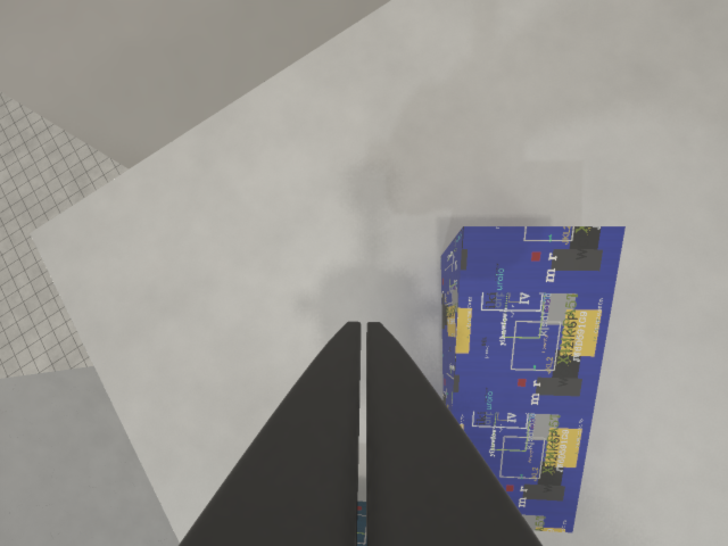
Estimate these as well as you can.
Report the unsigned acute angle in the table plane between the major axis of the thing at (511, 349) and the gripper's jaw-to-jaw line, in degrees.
89
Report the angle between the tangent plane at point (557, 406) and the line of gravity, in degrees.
67
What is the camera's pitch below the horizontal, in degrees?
80
